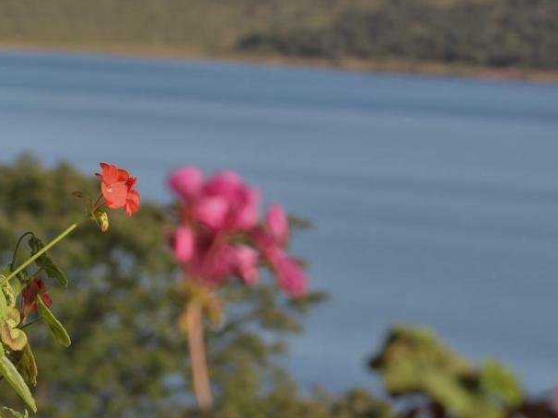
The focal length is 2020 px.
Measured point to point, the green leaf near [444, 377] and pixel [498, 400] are 25 mm apart.
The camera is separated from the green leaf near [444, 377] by 844 mm.
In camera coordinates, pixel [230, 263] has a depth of 884 mm.
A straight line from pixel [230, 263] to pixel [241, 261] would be 5 mm long.
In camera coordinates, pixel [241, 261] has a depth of 883 mm.
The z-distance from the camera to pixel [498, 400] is 846 mm.
